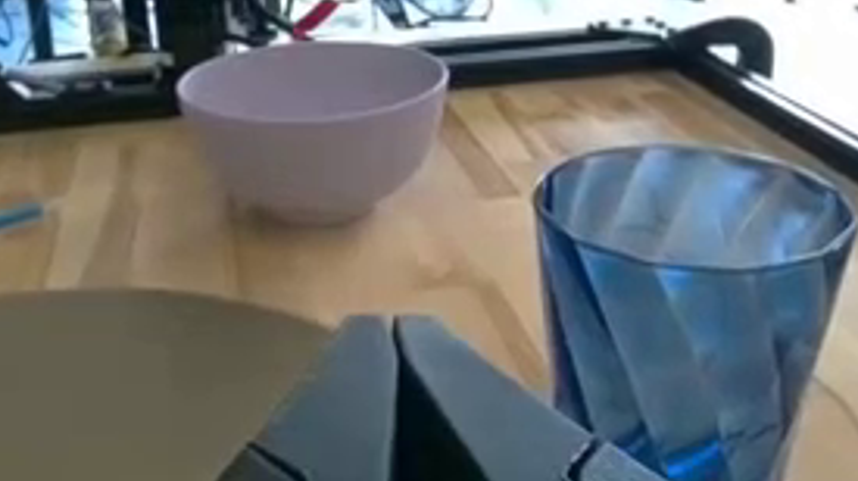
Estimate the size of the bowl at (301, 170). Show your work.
Actual size ≈ 12.4 cm
Opposite edges: (198, 134), (435, 134)
Size in the image = 435 − 198 = 237 px
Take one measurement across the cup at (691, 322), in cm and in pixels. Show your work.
Actual size ≈ 7.3 cm
Opposite edges: (543, 277), (815, 360)
Size in the image = √((815 − 543)² + (360 − 277)²) = 284 px
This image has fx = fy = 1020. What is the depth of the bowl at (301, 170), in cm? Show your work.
Depth = focal length × actual size / size in the image = 1020 × 12.4 / 237 = 53.4 cm
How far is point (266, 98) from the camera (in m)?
0.613
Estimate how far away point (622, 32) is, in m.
0.801
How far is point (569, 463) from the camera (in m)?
0.073
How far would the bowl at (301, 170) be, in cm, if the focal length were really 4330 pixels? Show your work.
Depth = focal length × actual size / size in the image = 4330 × 12.4 / 237 = 226.5 cm
